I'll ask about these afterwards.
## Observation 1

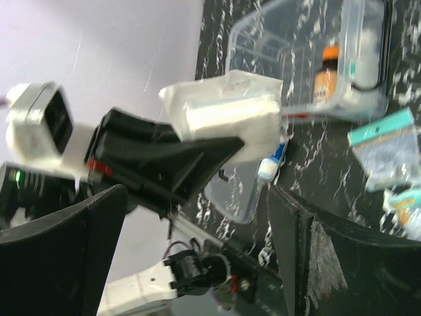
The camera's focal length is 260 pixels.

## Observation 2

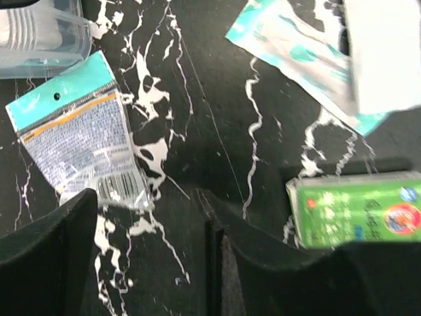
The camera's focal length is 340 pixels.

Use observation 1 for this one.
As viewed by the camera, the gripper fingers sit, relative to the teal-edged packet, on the left.
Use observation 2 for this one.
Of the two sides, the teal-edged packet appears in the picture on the left.
